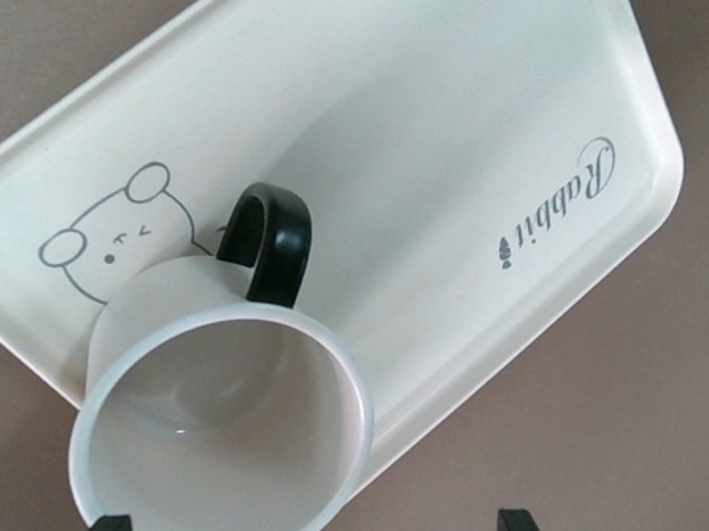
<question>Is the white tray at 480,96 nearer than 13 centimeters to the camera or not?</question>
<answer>no</answer>
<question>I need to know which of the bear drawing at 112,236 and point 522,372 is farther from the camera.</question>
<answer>point 522,372</answer>
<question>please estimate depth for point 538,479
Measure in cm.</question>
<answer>36.7</answer>
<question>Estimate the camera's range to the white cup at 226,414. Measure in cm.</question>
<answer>28.1</answer>
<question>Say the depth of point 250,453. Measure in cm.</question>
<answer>25.5</answer>
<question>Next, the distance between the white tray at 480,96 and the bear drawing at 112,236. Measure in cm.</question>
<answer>17.5</answer>
